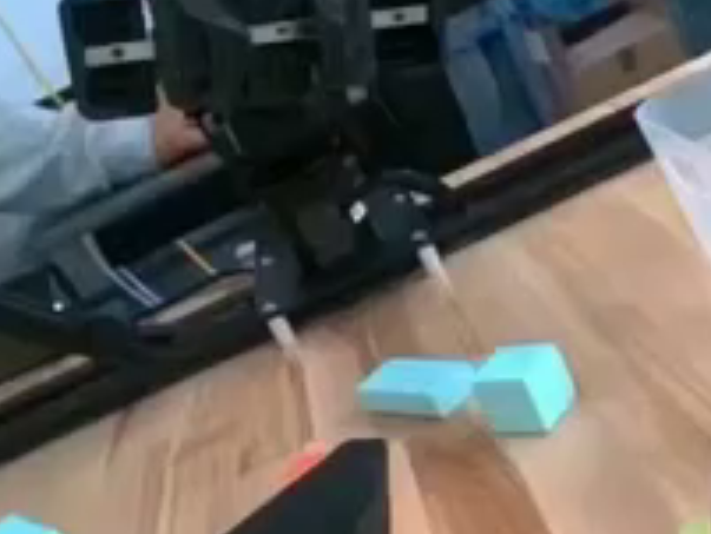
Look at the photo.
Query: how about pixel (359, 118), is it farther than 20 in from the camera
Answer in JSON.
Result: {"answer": true}
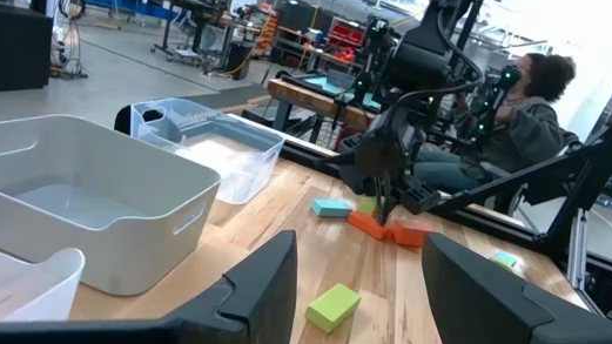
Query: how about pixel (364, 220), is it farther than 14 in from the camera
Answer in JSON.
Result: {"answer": true}
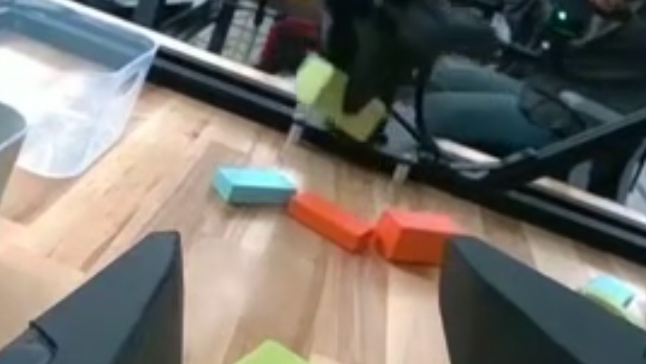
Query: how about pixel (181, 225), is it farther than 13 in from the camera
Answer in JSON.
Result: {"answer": true}
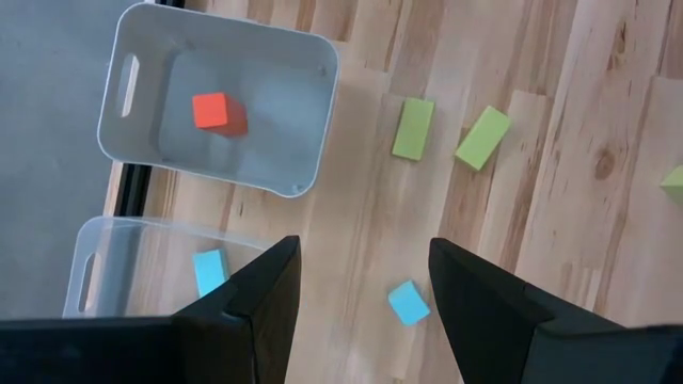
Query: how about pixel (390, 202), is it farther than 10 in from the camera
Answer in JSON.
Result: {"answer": true}
